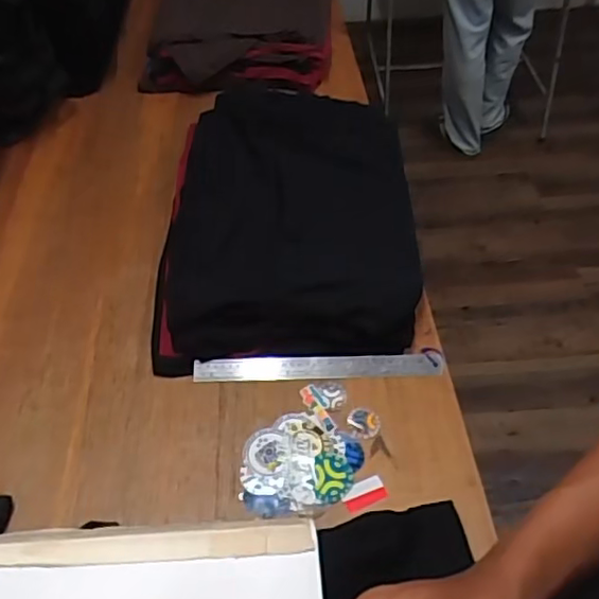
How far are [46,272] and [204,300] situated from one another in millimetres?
291

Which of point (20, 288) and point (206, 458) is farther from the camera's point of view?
point (20, 288)

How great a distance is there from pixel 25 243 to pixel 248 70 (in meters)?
0.536

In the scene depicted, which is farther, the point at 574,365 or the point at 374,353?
the point at 574,365

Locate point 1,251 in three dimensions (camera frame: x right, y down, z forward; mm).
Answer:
(-488, -79, 995)

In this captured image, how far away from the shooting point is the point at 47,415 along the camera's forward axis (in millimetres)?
793

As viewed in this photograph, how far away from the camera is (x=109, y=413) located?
2.608 ft

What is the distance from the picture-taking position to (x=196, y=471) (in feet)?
2.484

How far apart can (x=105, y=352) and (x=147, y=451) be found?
0.528 ft

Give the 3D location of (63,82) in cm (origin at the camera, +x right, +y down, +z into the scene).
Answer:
(-44.3, -40.7, 111.2)

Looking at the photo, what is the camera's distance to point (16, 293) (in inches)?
36.91

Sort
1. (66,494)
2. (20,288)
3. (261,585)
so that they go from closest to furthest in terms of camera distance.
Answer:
(261,585), (66,494), (20,288)

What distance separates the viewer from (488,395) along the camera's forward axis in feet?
5.543

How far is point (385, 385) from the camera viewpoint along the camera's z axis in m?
0.825

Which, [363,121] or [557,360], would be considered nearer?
[363,121]

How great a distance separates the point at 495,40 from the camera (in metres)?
2.062

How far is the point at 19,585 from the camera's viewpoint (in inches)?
20.61

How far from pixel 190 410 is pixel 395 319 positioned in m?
0.289

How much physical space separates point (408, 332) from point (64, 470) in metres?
0.461

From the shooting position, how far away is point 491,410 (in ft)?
5.454

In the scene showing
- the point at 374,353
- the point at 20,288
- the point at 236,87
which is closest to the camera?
the point at 374,353

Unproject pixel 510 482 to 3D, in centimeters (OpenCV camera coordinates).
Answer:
(50.5, 43.5, 155.3)

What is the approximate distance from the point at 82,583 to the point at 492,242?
5.724ft
